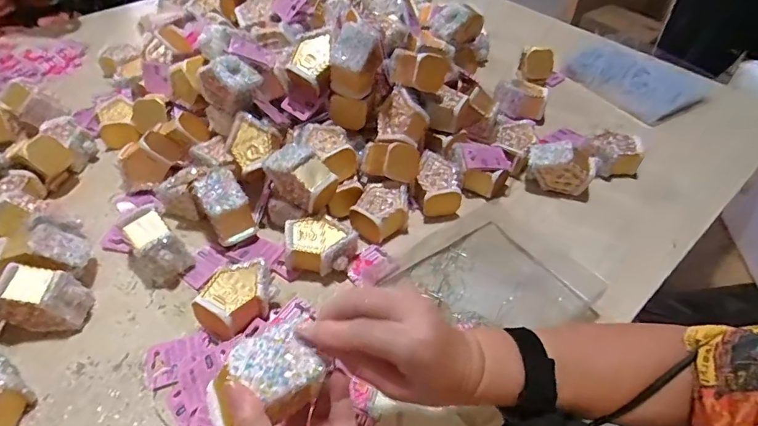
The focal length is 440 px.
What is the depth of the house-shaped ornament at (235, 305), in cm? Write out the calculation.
Endpoints: (196, 320), (269, 270)
True size ≈ 9.4 cm
Apparent size = √((269 − 196)² + (320 − 270)²) = 88 px
Depth = focal length × true size ÷ apparent size = 440 × 9.4 ÷ 88 = 47.0 cm
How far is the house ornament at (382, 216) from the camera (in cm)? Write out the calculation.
Endpoints: (378, 183), (378, 243)
True size ≈ 7.9 cm
Apparent size = 243 − 183 = 60 px
Depth = focal length × true size ÷ apparent size = 440 × 7.9 ÷ 60 = 57.9 cm
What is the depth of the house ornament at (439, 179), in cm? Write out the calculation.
Endpoints: (428, 149), (440, 217)
True size ≈ 9.4 cm
Apparent size = √((440 − 428)² + (217 − 149)²) = 69 px
Depth = focal length × true size ÷ apparent size = 440 × 9.4 ÷ 69 = 59.9 cm
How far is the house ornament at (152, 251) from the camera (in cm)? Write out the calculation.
Endpoints: (126, 217), (178, 279)
True size ≈ 9.3 cm
Apparent size = √((178 − 126)² + (279 − 217)²) = 81 px
Depth = focal length × true size ÷ apparent size = 440 × 9.3 ÷ 81 = 50.5 cm
